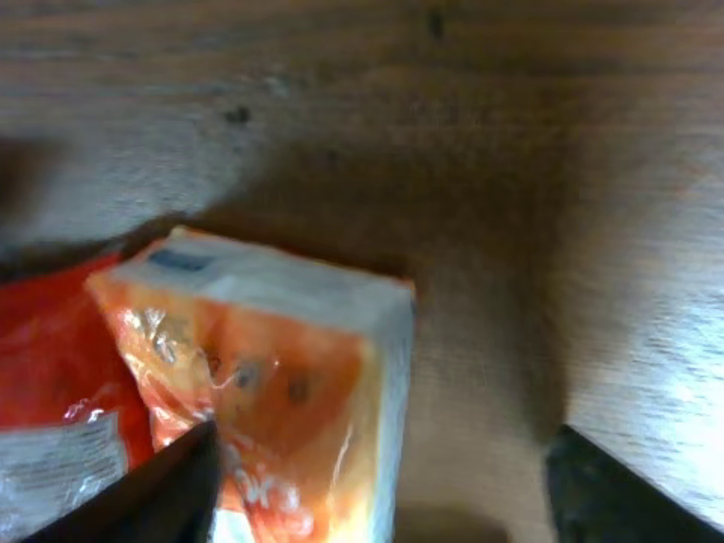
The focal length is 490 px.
gripper-frame offset to the packet @ (x=263, y=334)	Left 1.9cm; up 2.8cm; back 0.3cm.
